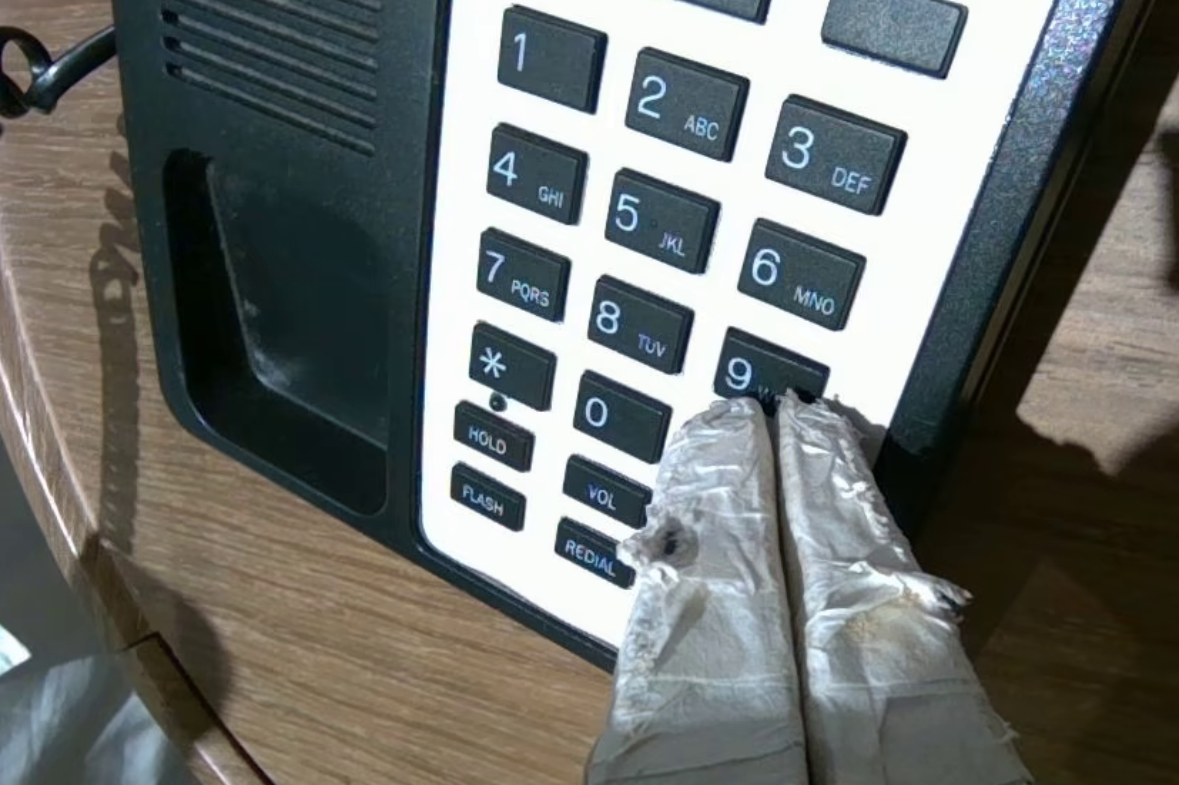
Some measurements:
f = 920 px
Relative to the camera, the keys at [657, 240] sits at a depth of 0.12 m.
